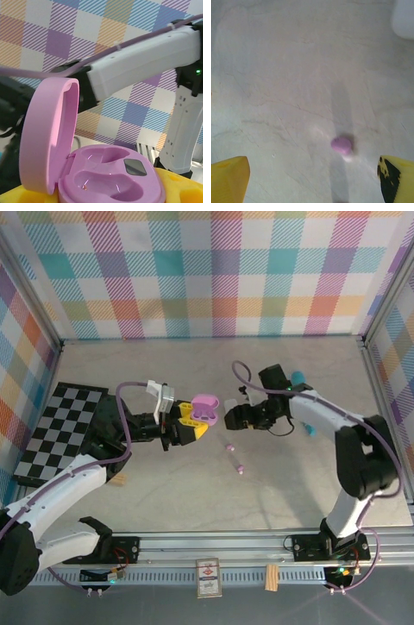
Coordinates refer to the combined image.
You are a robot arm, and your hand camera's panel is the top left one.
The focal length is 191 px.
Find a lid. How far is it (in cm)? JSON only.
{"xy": [48, 138], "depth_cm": 6.4}
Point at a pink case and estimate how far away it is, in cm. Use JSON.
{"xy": [112, 187], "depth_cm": 7.7}
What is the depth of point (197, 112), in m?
0.35
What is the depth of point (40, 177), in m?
0.07
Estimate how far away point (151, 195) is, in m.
0.07
